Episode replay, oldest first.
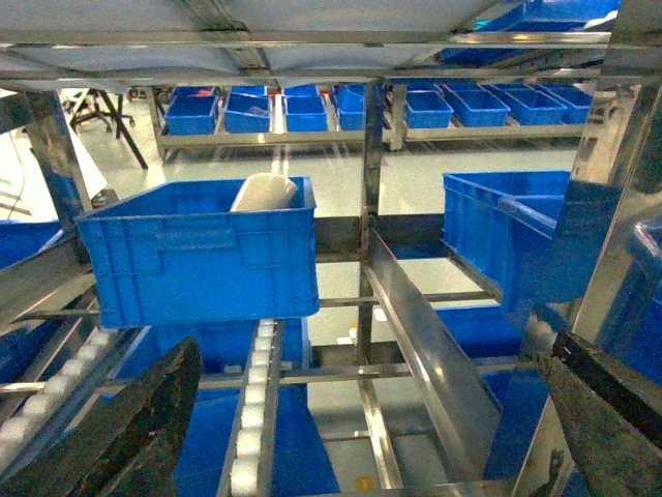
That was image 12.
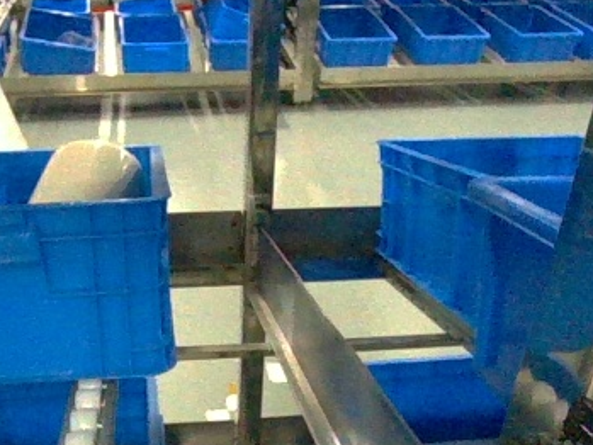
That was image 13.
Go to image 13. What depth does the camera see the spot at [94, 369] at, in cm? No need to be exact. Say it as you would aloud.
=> fifty-seven centimetres
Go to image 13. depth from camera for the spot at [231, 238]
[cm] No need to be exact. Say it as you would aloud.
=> one hundred four centimetres
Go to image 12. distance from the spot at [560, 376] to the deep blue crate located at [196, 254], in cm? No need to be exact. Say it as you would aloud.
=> fifty-three centimetres
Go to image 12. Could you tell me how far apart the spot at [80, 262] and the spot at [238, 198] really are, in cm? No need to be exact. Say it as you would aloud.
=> thirty-nine centimetres
